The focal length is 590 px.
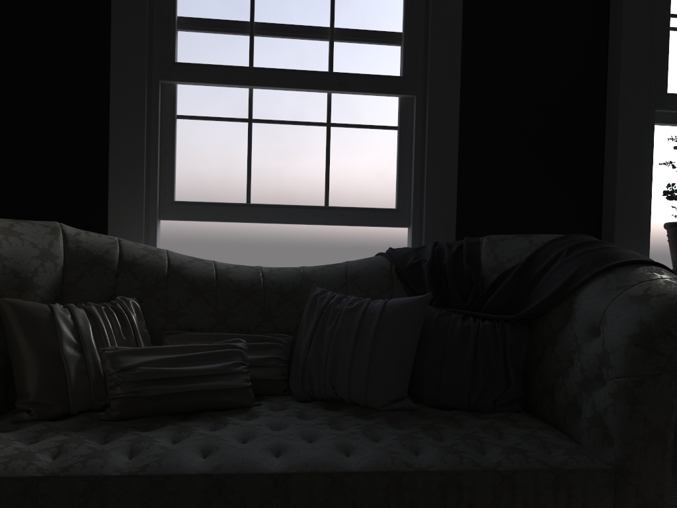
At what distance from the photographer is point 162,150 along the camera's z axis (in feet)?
10.2

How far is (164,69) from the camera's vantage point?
9.99ft

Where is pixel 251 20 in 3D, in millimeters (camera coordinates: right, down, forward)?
(-461, -1300, 3105)

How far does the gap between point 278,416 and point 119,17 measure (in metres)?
2.21

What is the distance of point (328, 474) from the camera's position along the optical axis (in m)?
1.65

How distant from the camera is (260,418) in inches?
80.1

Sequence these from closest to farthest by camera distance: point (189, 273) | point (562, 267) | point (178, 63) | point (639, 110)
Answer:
point (562, 267) < point (189, 273) < point (178, 63) < point (639, 110)

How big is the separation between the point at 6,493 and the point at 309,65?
2.43 meters

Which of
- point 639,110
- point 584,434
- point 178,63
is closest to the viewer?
point 584,434

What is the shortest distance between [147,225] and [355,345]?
145 cm

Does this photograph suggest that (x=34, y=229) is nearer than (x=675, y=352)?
No

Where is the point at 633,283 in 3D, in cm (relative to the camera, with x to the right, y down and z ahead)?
(99, 6, 196)

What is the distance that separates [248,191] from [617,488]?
7.29ft

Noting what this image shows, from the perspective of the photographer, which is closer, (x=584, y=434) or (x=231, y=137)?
(x=584, y=434)

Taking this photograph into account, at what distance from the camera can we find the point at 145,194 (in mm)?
3040

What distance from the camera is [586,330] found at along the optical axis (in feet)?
6.64

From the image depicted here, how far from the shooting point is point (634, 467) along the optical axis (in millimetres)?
1728

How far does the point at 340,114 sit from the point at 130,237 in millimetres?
1298

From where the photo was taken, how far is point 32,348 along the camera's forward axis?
2.03 m

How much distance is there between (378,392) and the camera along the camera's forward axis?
217cm

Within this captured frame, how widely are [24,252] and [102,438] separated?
859 millimetres

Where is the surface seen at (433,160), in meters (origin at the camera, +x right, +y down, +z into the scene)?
(0.52, -0.57, 3.20)

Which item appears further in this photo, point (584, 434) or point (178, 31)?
point (178, 31)
